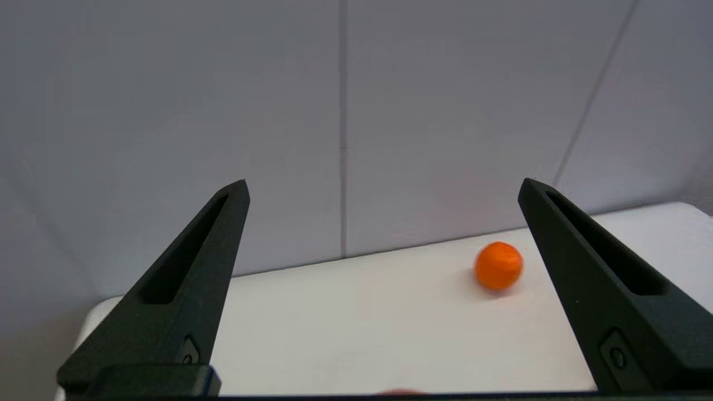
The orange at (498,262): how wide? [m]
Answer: Maybe 0.077 metres.
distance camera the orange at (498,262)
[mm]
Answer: It's 562 millimetres away.
